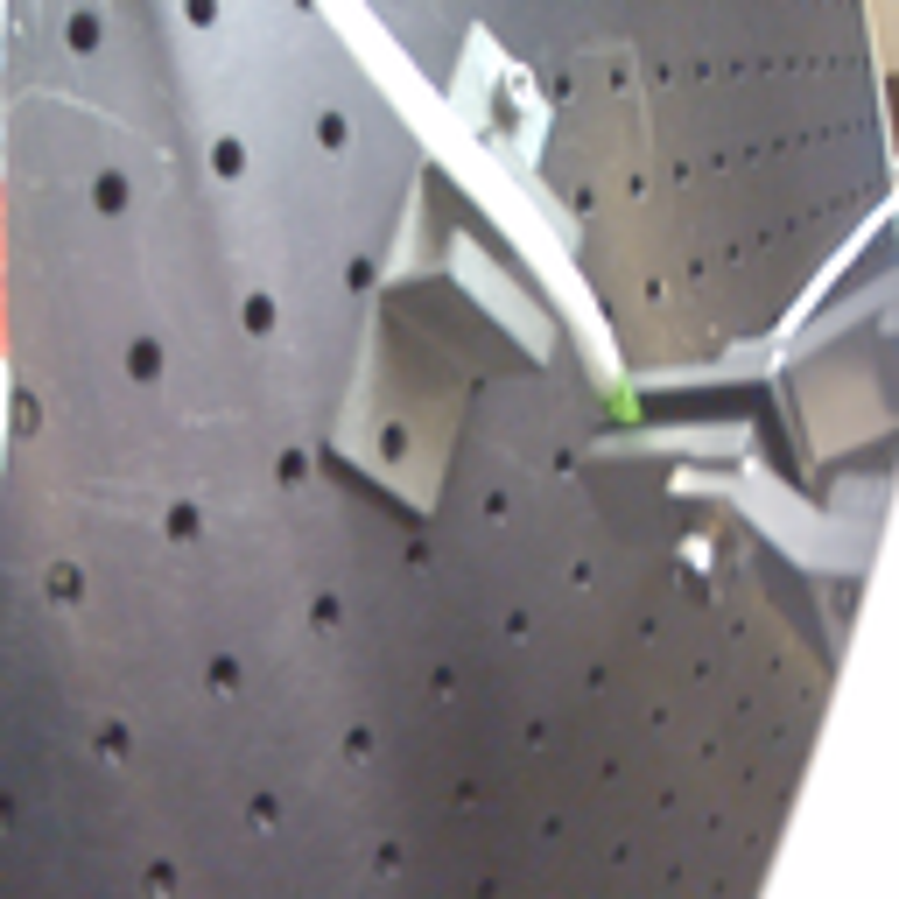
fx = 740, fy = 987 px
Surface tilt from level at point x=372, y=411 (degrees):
1
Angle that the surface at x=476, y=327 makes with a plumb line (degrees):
2
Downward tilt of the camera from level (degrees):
53
